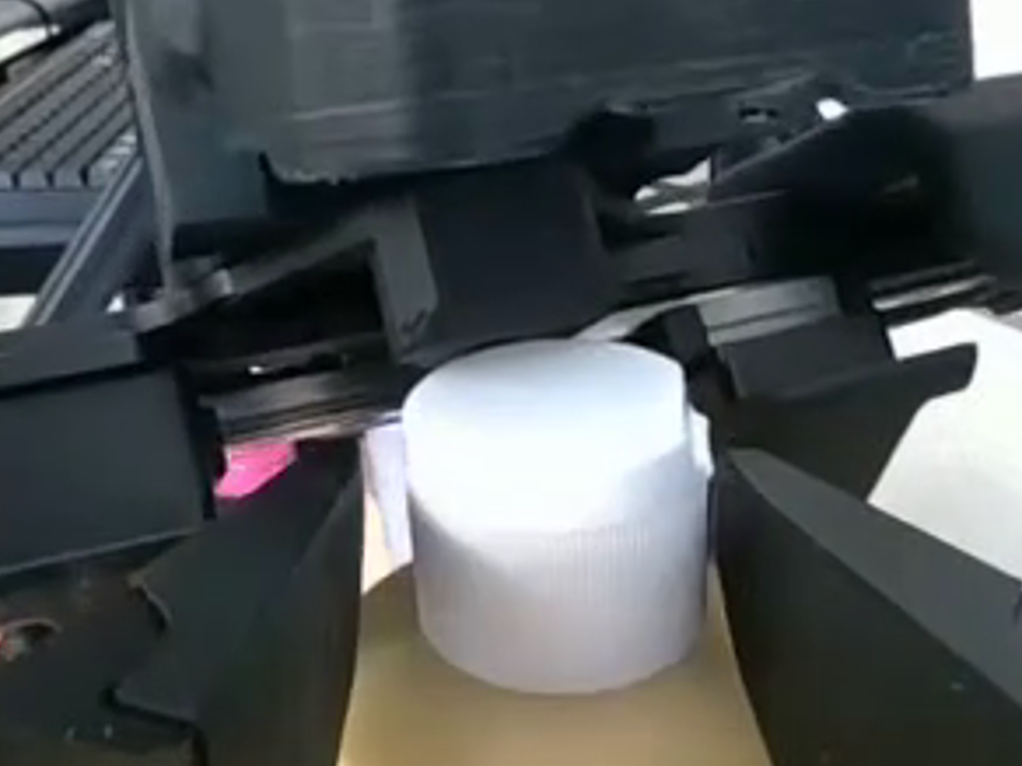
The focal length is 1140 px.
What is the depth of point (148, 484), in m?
0.110
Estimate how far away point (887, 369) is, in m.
0.129
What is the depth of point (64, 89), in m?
0.801
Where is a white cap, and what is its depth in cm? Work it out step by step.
Pixel: (547, 424)
Opposite edges: (547, 346), (571, 691)
Span in the image = √((571 - 547)² + (691 - 346)²) = 346 px
Actual span ≈ 3.2 cm
Depth = focal length · actual span / span in the image = 1140 · 3.2 / 346 = 10.5 cm
